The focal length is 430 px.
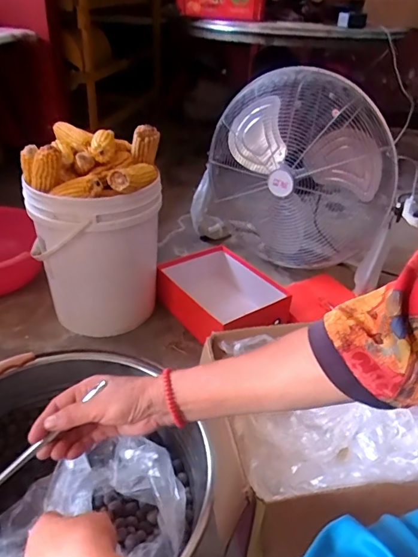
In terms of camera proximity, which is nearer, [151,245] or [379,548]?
[379,548]

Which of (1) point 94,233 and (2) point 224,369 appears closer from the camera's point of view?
(2) point 224,369

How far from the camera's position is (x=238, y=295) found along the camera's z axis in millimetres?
1154

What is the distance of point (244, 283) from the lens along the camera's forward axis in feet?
3.832

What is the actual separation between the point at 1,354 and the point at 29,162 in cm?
45.1

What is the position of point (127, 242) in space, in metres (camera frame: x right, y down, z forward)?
(-0.177, -0.078, 0.935)

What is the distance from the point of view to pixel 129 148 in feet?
3.232

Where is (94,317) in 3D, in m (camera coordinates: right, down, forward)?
(-0.270, 0.091, 1.014)

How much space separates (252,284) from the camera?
1.170 metres

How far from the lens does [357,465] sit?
0.555 m

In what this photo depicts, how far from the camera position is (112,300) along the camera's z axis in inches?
39.94

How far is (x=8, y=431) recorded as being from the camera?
1.824 ft

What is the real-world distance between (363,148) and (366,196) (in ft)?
0.420

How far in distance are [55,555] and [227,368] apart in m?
0.199

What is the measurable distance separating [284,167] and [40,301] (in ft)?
2.416

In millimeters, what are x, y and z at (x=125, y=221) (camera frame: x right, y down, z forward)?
(-173, -117, 887)

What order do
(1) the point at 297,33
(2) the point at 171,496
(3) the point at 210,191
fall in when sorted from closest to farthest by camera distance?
(2) the point at 171,496, (3) the point at 210,191, (1) the point at 297,33

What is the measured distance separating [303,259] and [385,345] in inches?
37.40

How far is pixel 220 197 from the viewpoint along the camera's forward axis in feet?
4.411

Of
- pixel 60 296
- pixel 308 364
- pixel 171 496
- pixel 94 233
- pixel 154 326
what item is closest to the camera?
pixel 308 364

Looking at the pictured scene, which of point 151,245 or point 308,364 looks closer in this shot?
point 308,364

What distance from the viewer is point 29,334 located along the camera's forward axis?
3.465 ft

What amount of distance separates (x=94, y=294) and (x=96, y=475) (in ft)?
1.736
